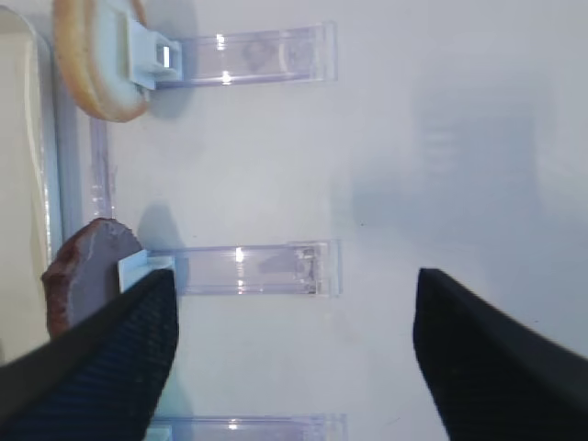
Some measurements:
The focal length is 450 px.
[request] How far is the patty @ (87,271) from the end effector fingertips, in millimeters? A rough figure will do.
[reply] 176
